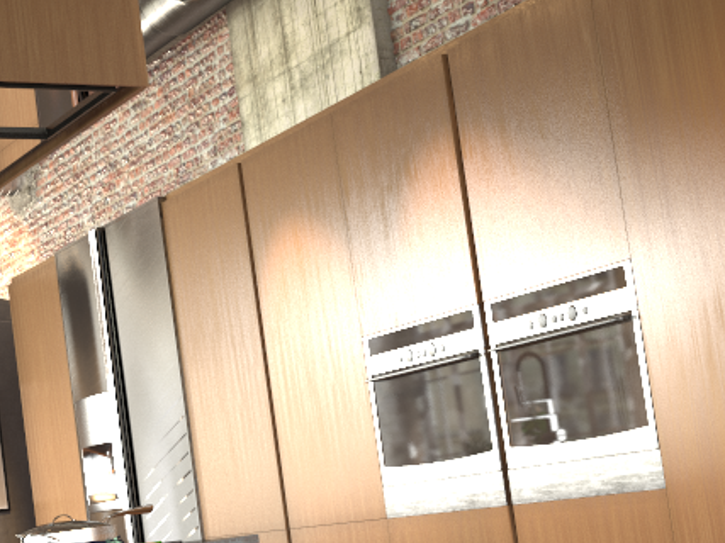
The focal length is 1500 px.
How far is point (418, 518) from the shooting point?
20.6ft

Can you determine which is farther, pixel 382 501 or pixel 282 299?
pixel 282 299

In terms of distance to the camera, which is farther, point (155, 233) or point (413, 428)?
point (155, 233)

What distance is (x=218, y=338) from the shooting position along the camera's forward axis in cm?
773

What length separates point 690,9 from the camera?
15.9 ft

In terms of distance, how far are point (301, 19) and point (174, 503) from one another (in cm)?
275

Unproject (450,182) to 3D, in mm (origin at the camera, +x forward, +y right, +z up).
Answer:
(5995, 353, 353)

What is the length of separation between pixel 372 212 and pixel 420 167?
15.9 inches

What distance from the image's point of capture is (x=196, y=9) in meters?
8.86

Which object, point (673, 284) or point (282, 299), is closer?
point (673, 284)

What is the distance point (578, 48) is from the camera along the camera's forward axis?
5.32 meters

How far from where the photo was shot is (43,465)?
9853 mm

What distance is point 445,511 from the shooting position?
6107 mm

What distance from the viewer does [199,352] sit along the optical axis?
7.91 meters

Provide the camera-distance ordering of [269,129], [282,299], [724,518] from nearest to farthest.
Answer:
[724,518] → [282,299] → [269,129]

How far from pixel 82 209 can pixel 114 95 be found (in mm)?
7251

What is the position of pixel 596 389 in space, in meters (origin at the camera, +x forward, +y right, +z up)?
(5.31, 0.83, -0.42)

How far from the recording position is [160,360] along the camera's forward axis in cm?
827

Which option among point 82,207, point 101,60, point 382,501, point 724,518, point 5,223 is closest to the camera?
point 101,60

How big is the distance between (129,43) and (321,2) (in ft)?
13.7

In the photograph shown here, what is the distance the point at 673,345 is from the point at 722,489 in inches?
20.1

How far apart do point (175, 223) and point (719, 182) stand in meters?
3.93

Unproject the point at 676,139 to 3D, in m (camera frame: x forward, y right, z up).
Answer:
(4.92, 1.04, 0.43)
